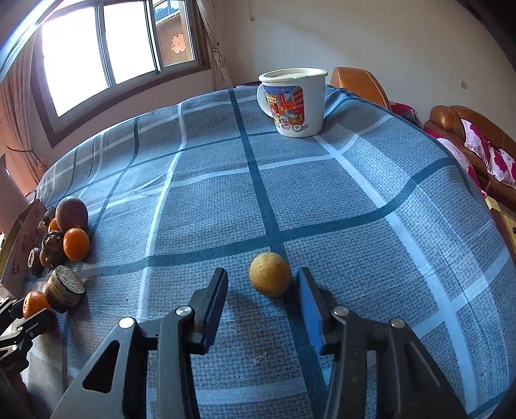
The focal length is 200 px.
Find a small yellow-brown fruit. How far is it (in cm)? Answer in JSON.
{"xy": [269, 271], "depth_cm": 10.7}
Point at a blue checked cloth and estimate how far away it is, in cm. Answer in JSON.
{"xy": [190, 188], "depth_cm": 20.8}
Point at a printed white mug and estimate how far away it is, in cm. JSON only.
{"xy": [291, 95], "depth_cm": 21.7}
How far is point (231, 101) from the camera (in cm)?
31.9
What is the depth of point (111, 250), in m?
0.157
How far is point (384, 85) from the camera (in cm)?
146.7
